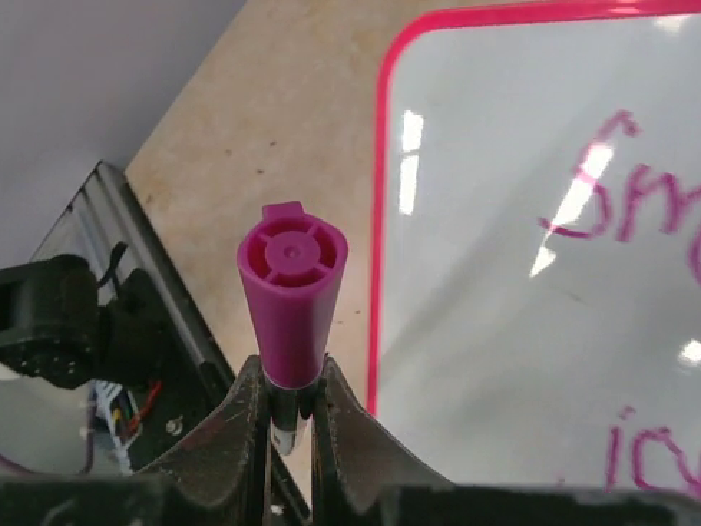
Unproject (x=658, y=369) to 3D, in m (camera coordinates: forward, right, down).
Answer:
(0.160, 0.086, 0.030)

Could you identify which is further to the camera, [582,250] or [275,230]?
[582,250]

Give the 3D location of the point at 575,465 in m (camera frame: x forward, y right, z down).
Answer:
(0.185, 0.073, 0.066)

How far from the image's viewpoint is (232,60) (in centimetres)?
59.4

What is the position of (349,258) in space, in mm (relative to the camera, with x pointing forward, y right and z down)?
(419, -2, -3)

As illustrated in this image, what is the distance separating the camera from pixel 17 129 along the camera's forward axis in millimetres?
610

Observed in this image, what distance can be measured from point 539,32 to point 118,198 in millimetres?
570

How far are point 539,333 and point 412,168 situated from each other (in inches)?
2.83

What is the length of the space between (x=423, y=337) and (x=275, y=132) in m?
0.344

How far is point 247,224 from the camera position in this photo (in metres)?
0.496

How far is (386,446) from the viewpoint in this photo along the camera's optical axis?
0.293 feet

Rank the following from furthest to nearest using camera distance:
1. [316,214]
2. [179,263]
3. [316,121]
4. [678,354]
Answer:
[179,263] > [316,121] > [316,214] > [678,354]

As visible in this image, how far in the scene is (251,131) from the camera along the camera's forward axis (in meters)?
0.535

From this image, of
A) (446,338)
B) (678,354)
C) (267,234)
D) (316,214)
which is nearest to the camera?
(267,234)

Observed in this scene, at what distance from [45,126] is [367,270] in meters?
0.452

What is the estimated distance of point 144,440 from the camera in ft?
1.529

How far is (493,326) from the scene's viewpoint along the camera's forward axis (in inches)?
7.71

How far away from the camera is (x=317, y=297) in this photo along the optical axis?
0.075 m

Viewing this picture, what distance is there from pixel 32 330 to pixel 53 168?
13.89 inches

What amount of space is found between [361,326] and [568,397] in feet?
0.725

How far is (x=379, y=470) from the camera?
0.078 m

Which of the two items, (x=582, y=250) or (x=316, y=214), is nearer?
(x=582, y=250)

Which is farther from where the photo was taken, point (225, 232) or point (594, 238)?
point (225, 232)
